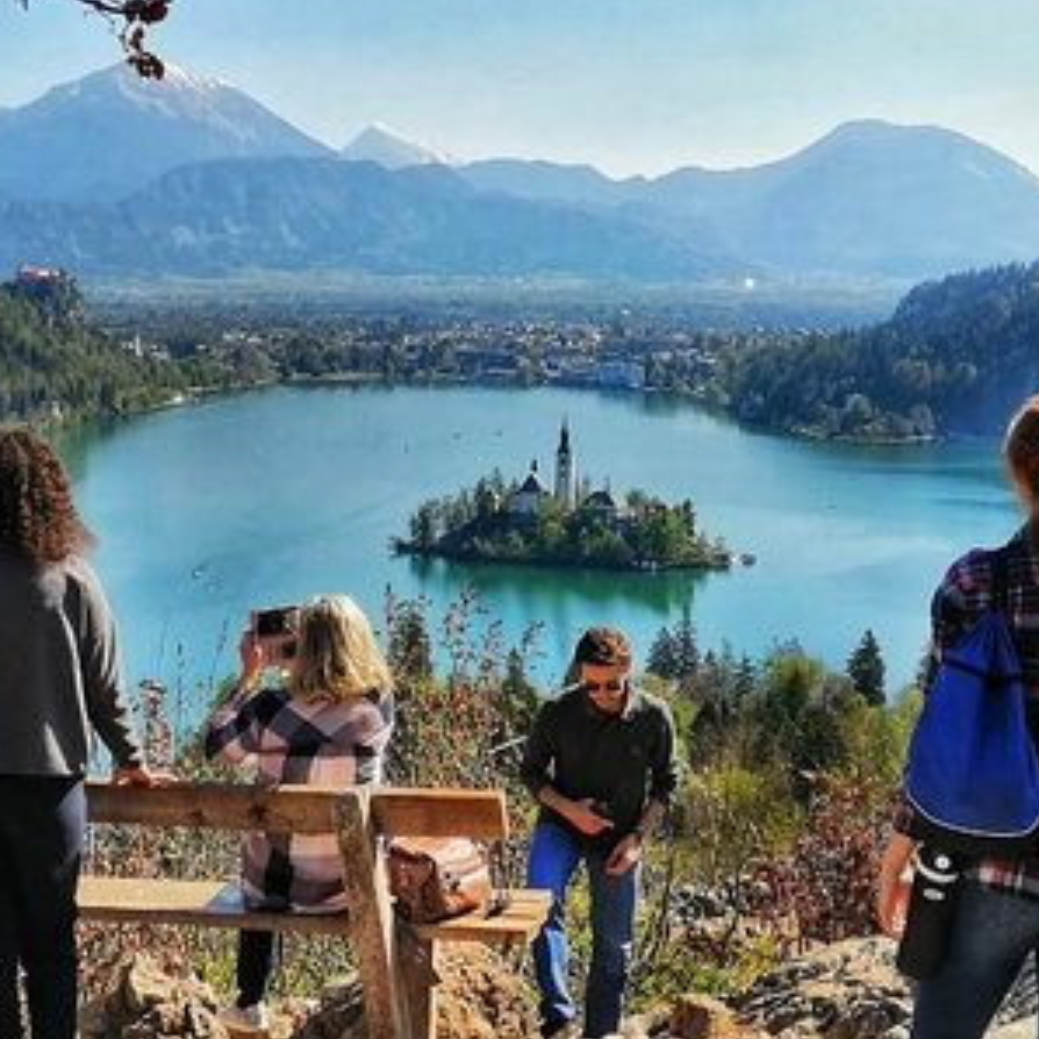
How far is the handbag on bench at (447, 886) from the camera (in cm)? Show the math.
Opposite edges: (390, 881), (493, 881)
True span: about 23.2 cm
Span in pixels = 493 - 390 = 103 px
Focal length: about 1680 px
Distance from the camera = focal length * true span / span in pixels = 1680 * 23.2 / 103 = 378.4 cm
